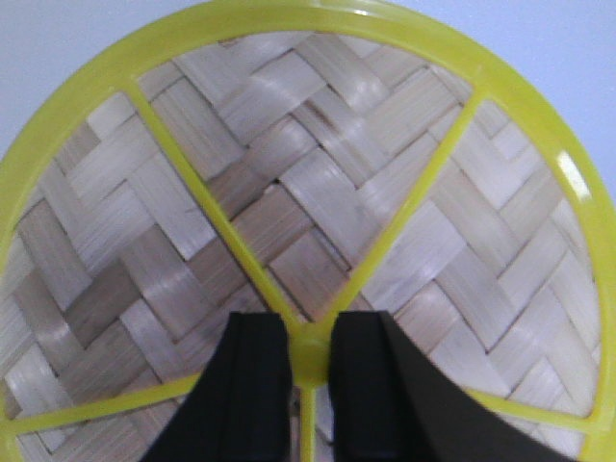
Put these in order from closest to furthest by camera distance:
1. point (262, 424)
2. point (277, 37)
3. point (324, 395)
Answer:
1. point (262, 424)
2. point (324, 395)
3. point (277, 37)

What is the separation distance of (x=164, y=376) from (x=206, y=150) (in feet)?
0.20

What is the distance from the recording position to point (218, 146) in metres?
0.13

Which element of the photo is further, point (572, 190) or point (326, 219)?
point (572, 190)

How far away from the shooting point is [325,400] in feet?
0.41

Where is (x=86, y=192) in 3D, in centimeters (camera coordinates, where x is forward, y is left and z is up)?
(13.7, 6.3, 0.8)

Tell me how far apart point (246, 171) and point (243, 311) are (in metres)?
0.04

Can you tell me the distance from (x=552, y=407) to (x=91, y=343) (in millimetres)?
132

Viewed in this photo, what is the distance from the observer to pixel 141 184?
134 mm

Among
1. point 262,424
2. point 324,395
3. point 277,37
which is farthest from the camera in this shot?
point 277,37

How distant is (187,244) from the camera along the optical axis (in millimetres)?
129

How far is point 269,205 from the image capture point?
5.10 inches

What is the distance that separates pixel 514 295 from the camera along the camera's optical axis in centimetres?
14.0

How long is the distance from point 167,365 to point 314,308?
41 millimetres

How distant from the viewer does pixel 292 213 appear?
0.13m

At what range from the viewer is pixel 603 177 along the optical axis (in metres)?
0.23

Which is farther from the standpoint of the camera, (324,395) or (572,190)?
(572,190)

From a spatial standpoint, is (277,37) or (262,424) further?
(277,37)

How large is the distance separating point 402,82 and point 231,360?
0.10 m

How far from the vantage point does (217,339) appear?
12.4 cm

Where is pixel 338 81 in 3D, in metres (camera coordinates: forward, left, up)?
(0.143, -0.010, 0.042)

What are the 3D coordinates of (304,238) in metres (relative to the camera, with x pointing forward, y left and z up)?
(0.129, 0.000, -0.005)

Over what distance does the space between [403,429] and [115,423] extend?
8.0cm
